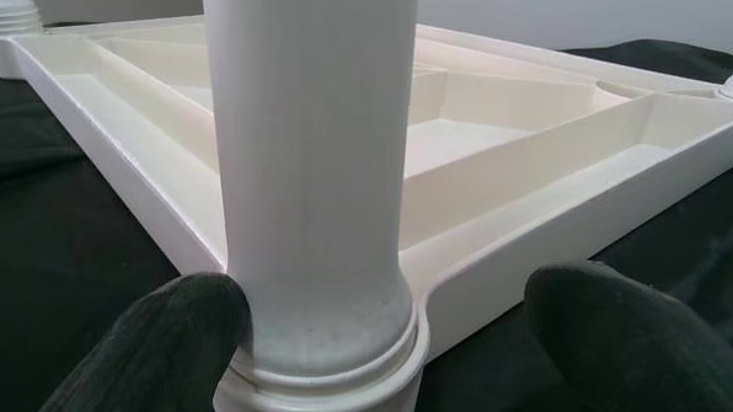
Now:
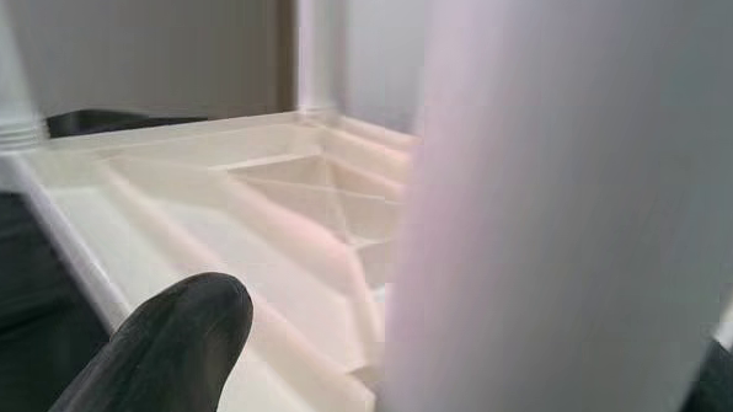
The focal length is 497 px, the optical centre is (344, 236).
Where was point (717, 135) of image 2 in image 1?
out of view
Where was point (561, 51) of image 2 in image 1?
out of view
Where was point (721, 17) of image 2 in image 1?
out of view
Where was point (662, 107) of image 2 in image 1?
out of view
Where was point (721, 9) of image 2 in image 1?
out of view
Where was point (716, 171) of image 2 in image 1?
out of view
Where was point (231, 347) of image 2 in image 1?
on the gripper
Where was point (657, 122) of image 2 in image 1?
out of view
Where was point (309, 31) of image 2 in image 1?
out of view
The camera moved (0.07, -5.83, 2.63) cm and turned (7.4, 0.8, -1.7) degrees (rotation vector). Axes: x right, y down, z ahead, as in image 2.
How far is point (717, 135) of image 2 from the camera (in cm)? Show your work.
Match in image 1: out of view, so can't triangulate
Estimated depth ≈ 5.1 cm
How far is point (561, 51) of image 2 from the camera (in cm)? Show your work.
Match in image 1: out of view, so can't triangulate
Estimated depth ≈ 5.3 cm
